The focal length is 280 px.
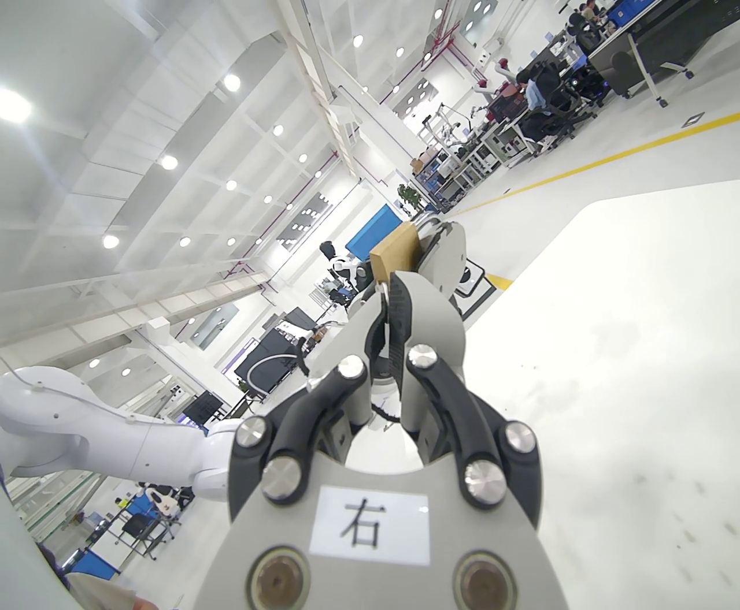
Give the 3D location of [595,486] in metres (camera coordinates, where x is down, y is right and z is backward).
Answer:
(0.167, 0.196, -0.219)

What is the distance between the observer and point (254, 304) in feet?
19.578

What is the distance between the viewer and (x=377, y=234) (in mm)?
1987

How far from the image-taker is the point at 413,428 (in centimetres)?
9.2

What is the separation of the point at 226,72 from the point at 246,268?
152.75 inches

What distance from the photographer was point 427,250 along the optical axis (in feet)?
0.507

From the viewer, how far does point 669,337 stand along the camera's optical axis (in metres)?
0.251

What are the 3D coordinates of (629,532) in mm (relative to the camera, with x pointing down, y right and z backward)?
(177, 193, -178)

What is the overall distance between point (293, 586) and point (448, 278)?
0.154 metres

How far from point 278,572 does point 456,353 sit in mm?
74

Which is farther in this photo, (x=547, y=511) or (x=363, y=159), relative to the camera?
(x=363, y=159)

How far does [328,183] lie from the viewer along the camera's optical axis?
20.441 feet

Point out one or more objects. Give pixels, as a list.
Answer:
- key (383, 290)

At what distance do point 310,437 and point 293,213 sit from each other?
6.626 metres

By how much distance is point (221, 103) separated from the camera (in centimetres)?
330.4

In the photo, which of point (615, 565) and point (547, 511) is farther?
point (547, 511)

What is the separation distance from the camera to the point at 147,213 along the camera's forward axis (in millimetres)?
3626

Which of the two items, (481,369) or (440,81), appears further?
(440,81)
